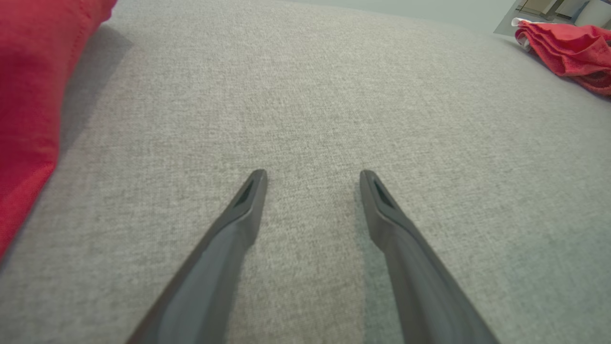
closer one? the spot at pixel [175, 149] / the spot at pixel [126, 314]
The spot at pixel [126, 314].
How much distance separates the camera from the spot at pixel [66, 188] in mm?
80 millimetres.
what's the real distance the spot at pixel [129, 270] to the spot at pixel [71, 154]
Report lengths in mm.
55 millimetres.
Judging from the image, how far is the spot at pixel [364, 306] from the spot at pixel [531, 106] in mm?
208 millimetres.
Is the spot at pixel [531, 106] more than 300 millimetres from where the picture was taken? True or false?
False.
